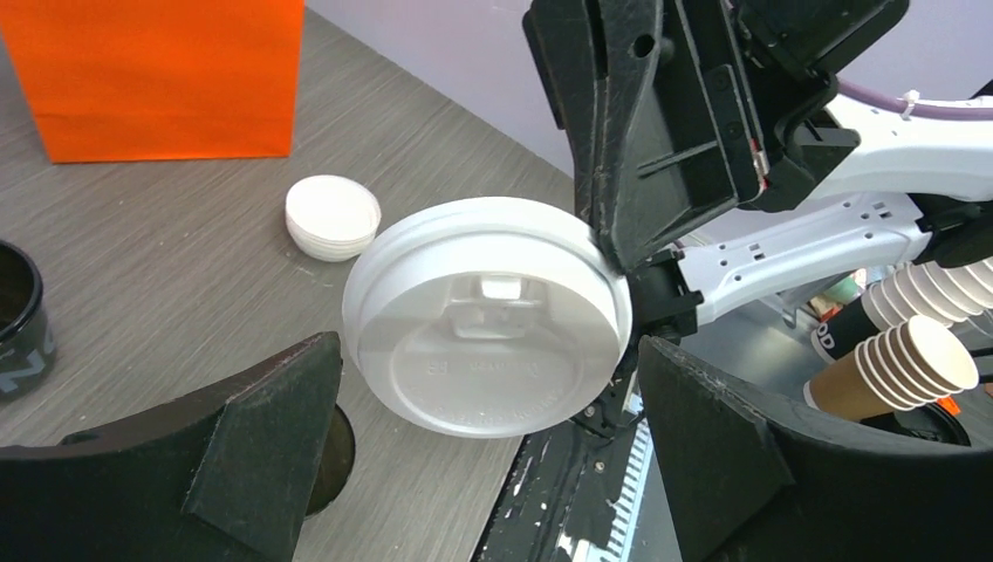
the round white lid @ (487, 303)_width:
83 mm
farther from viewpoint the black paper cup @ (26, 330) vs the round white lid @ (487, 303):
the black paper cup
